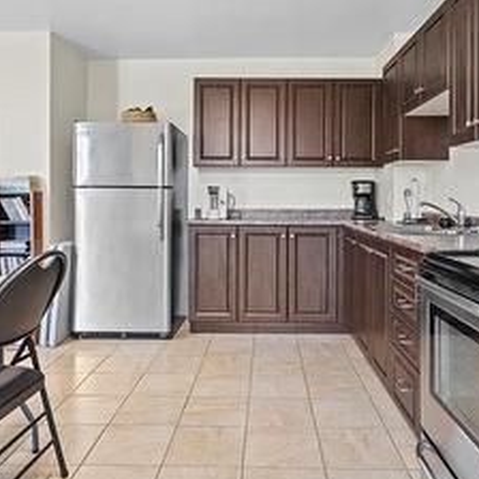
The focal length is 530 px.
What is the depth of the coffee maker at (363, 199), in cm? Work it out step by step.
Edges: (363, 179), (365, 220)
True size ~ 37.4 cm
Apparent size = sqrt((365 - 363)**2 + (220 - 179)**2) = 41 px
Distance from the camera = focal length * true size / apparent size = 530 * 37.4 / 41 = 483.5 cm
